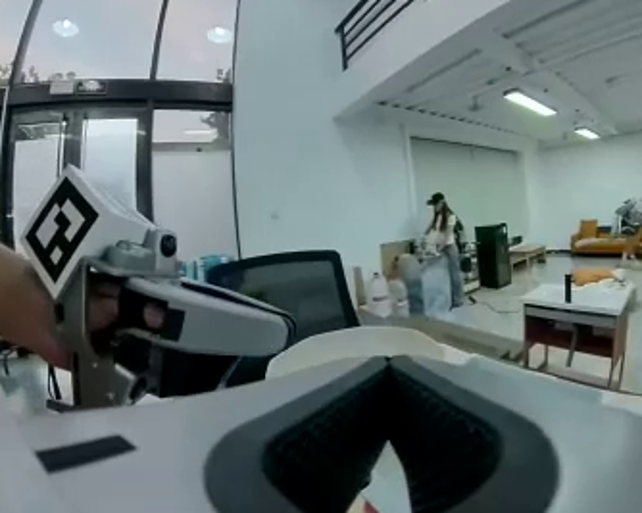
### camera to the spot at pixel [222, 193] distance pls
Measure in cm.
317.0 cm

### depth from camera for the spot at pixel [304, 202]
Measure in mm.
3320 mm

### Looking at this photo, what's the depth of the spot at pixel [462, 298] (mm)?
3585 mm

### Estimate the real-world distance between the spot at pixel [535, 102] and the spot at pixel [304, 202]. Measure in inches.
115.3 in

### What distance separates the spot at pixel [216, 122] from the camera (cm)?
306.5 cm

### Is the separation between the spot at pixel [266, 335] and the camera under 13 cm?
No

